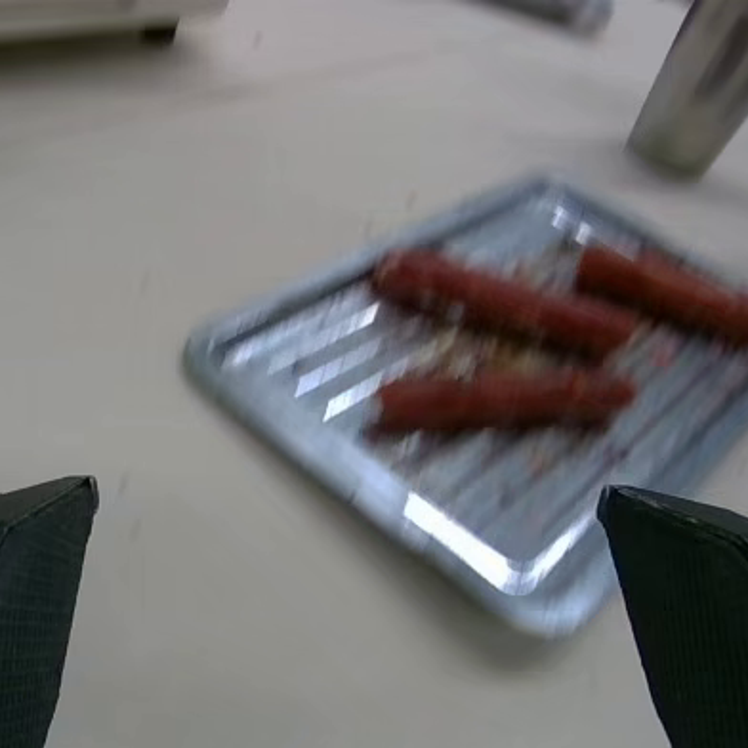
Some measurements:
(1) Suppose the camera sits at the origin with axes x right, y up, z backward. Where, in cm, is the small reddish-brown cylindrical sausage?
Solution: (5.1, 7.1, -29.6)
